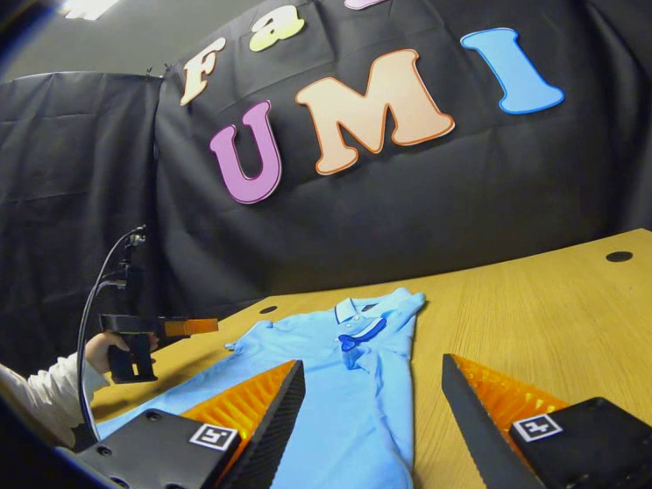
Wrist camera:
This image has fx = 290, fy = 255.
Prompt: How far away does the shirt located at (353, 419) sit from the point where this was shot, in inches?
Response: 8.9 in.

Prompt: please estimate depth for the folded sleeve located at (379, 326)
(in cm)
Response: 41.2 cm.

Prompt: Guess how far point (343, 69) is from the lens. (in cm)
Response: 63.7 cm.

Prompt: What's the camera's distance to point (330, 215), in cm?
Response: 72.9 cm.

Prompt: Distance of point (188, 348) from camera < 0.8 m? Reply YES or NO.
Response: YES.

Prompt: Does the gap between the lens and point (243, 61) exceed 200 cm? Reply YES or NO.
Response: NO.

